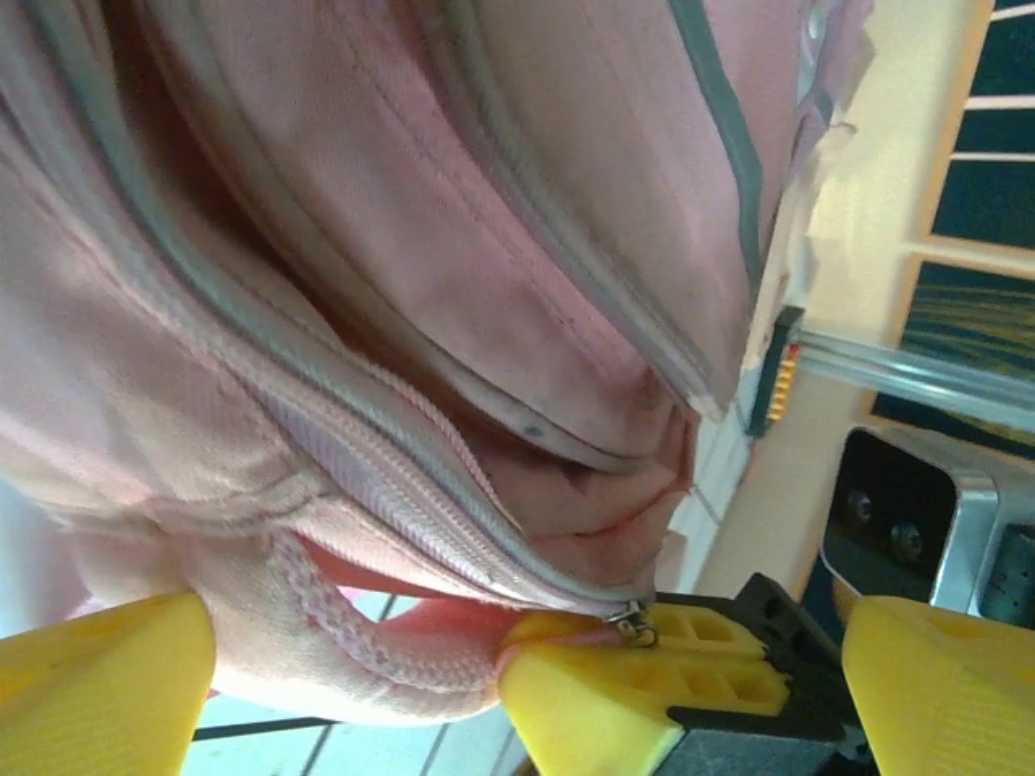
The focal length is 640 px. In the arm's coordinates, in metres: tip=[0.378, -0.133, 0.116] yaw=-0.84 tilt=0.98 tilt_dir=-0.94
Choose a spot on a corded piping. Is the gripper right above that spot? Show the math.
Corded piping: pixel (348, 647)
Going straight down, the gripper lands at: (429, 572)
Error right in the image ≈ -0.009 m
Error up in the image ≈ -0.020 m
Image right, in the arm's axes = (cos(yaw), sin(yaw)) = (cos(-0.84), sin(-0.84)) = (0.667, -0.745)
Image up, in the arm's axes = (-sin(yaw), cos(yaw)) = (0.745, 0.667)
Move = error right * image right + error up * image up = -0.009 * (0.667, -0.745) + (-0.020) * (0.745, 0.667) = (-0.021, -0.007) m
Target = tip + move = (0.378, -0.133) + (-0.021, -0.007) = (0.357, -0.140) m
Distance to move = sqrt((-0.021)^2 + (-0.007)^2) = 0.022 m
Lined up (within 0.02 m)? 0.022 >= 0.02, so no
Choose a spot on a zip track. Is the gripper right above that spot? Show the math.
Zip track: pixel (421, 495)
Going straight down, the gripper lands at: (429, 572)
Error right in the image ≈ 0.000 m
Error up in the image ≈ 0.016 m
Image right, in the arm's axes = (cos(yaw), sin(yaw)) = (cos(-0.84), sin(-0.84)) = (0.667, -0.745)
Image up, in the arm's axes = (-sin(yaw), cos(yaw)) = (0.745, 0.667)
Move = error right * image right + error up * image up = 0.000 * (0.667, -0.745) + 0.016 * (0.745, 0.667) = (0.012, 0.011) m
Target = tip + move = (0.378, -0.133) + (0.012, 0.011) = (0.390, -0.122) m
Distance to move = sqrt(0.012^2 + 0.011^2) = 0.016 m
Lined up (within 0.02 m)? 0.016 < 0.02, so yes
